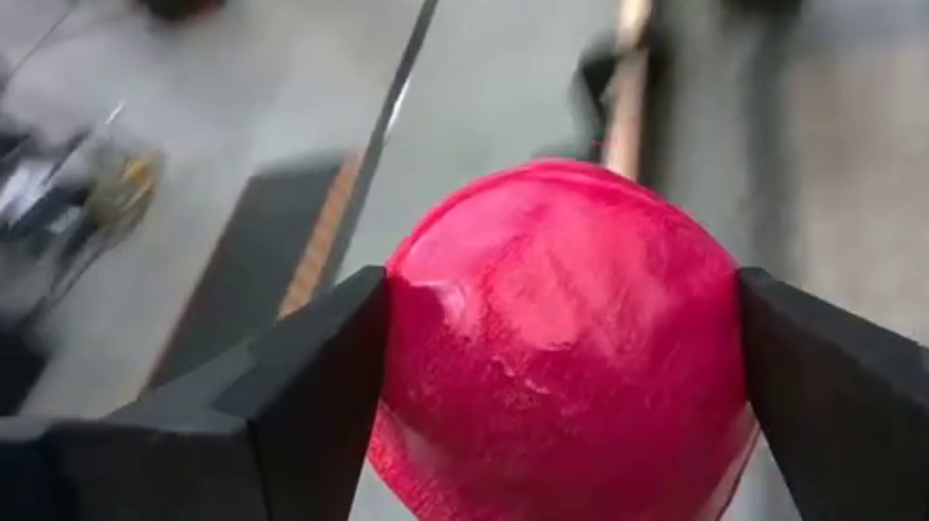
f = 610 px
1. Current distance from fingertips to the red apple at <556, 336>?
Distance from the claw tips to the red apple at <556, 336> is estimated at 20 millimetres.
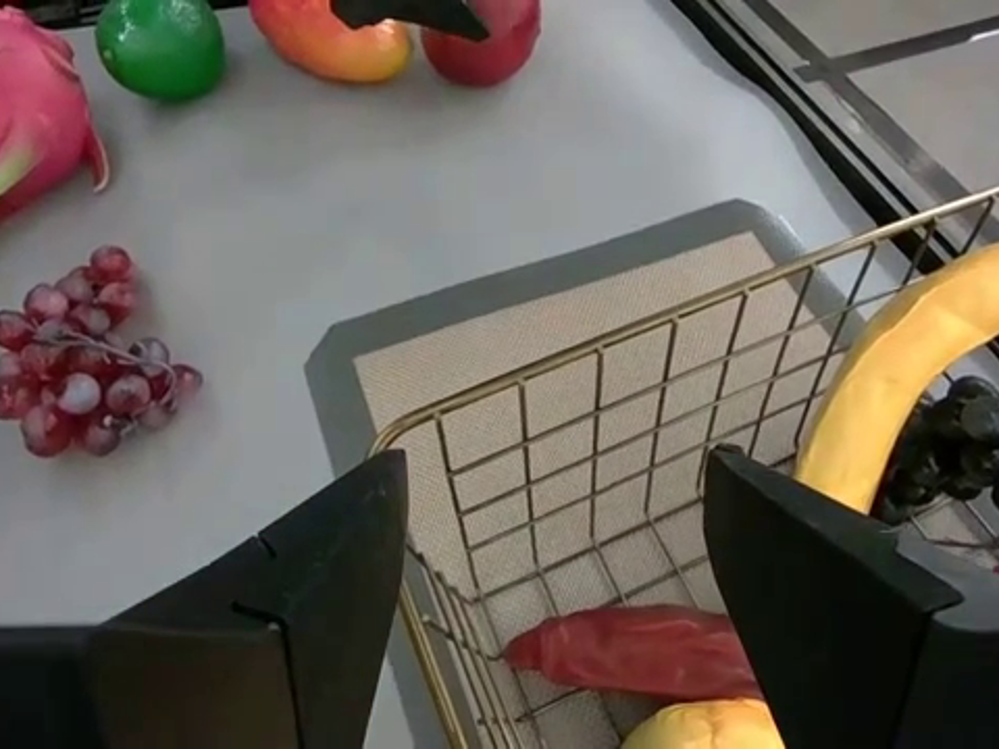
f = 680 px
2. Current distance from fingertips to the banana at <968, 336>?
Distance from the claw tips to the banana at <968, 336> is estimated at 211 millimetres.
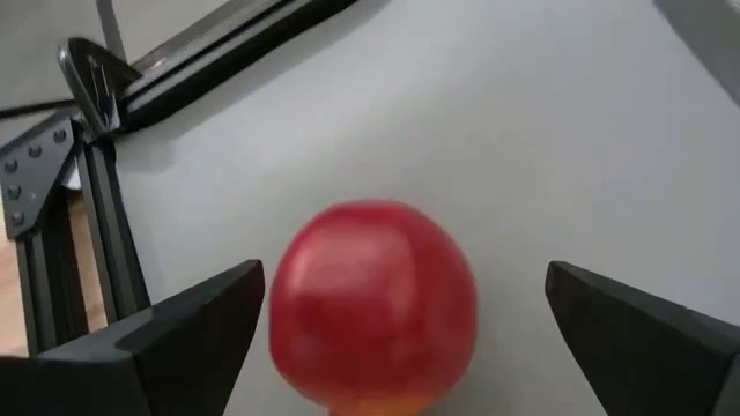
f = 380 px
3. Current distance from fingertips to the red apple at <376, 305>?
Distance from the claw tips to the red apple at <376, 305> is estimated at 14 millimetres.
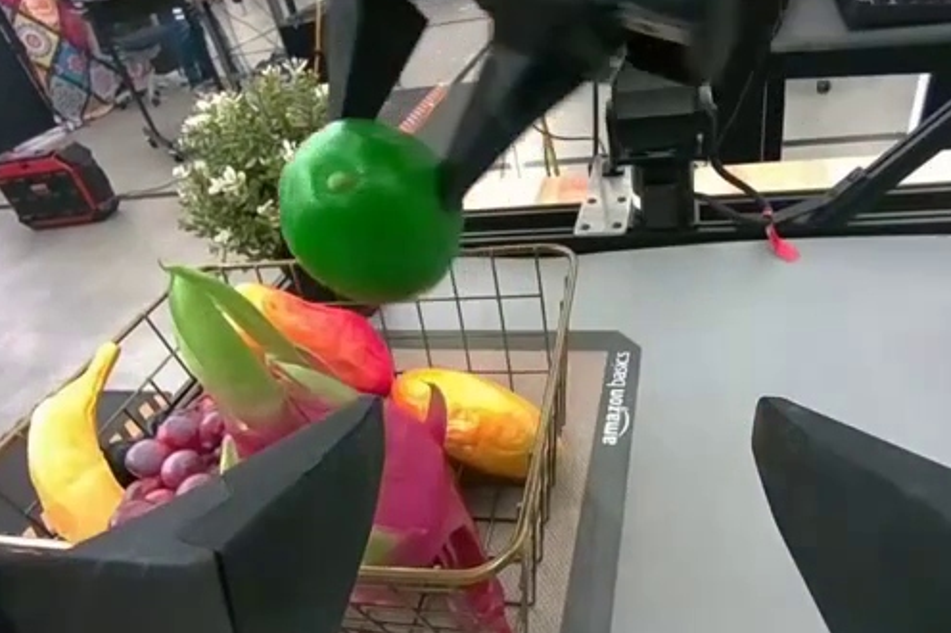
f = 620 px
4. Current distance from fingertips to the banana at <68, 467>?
Distance from the claw tips to the banana at <68, 467> is estimated at 308 millimetres.
